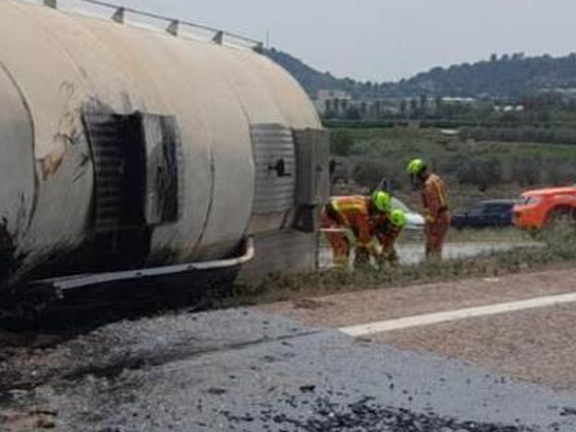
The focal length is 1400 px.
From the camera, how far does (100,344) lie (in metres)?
7.99

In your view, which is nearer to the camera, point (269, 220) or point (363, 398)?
point (363, 398)

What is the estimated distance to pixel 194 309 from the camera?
977 cm

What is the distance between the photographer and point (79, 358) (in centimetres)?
762

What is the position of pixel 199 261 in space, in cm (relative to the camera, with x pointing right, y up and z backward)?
(-67, -35, -1071)

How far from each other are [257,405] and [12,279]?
191 centimetres

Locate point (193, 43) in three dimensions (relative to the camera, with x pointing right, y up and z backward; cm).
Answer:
(-82, 149, -1211)

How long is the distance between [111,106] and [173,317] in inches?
56.6

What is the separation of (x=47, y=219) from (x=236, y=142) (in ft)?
10.5

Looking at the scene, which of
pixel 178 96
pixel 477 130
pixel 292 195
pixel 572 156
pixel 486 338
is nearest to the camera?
pixel 486 338

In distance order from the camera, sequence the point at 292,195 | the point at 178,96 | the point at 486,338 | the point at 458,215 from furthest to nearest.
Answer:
1. the point at 458,215
2. the point at 292,195
3. the point at 178,96
4. the point at 486,338

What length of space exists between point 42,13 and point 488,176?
42109mm

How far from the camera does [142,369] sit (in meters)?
7.37

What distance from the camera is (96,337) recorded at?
26.9 feet

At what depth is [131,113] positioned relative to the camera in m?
9.25

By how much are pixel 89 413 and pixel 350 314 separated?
338cm

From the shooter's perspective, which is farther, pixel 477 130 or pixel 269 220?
pixel 477 130

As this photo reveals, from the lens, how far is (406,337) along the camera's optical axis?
8.75 m

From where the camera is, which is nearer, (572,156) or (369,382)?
(369,382)

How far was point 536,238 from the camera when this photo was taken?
19169 mm

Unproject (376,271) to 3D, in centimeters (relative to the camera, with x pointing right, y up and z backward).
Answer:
(74, -47, -1214)

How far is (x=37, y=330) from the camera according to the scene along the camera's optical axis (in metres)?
8.43

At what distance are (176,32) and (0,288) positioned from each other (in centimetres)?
502
